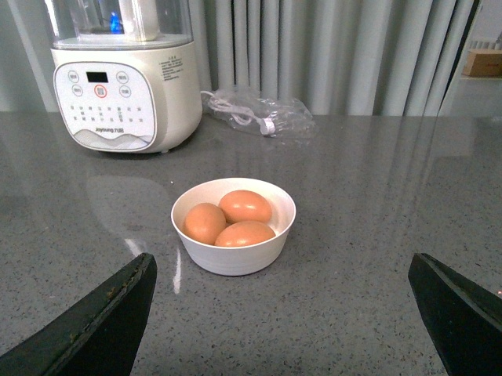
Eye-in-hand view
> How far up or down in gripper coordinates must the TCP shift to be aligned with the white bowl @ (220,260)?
116 mm down.
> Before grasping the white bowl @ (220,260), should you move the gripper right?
No.
